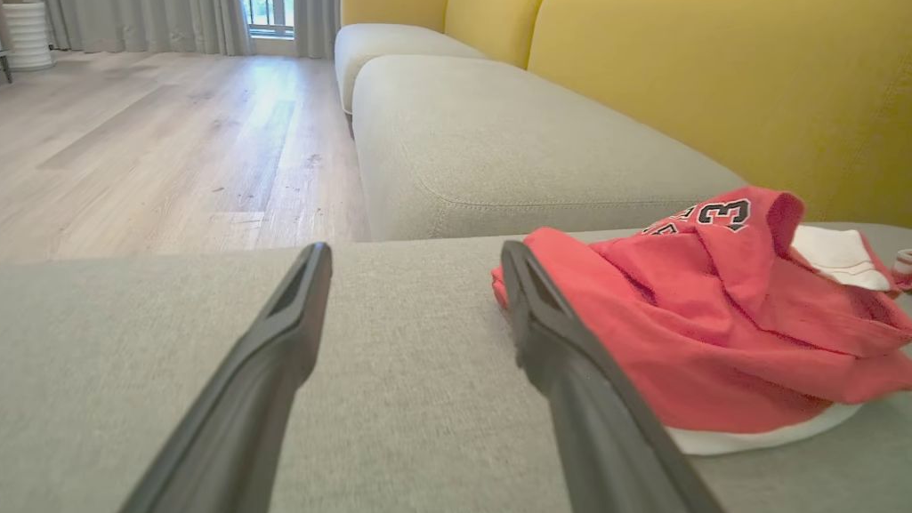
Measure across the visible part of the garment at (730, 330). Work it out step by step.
Real size ≈ 13.0 cm
Opposite edges: (704, 201), (752, 434)
Apparent size = sqrt((752 - 704)^2 + (434 - 201)^2) = 238 px
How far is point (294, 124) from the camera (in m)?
1.855
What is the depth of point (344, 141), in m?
1.715
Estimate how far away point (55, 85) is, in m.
2.170
